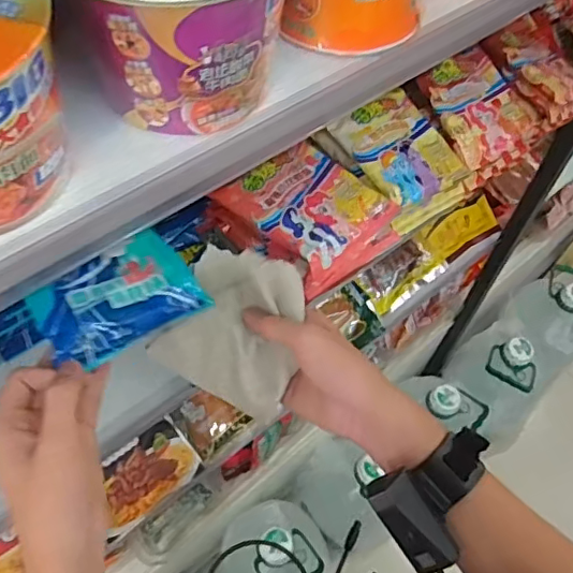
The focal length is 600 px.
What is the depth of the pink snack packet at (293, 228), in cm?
63.1
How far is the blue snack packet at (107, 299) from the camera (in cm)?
46.9
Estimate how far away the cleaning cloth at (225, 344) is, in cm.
50.1
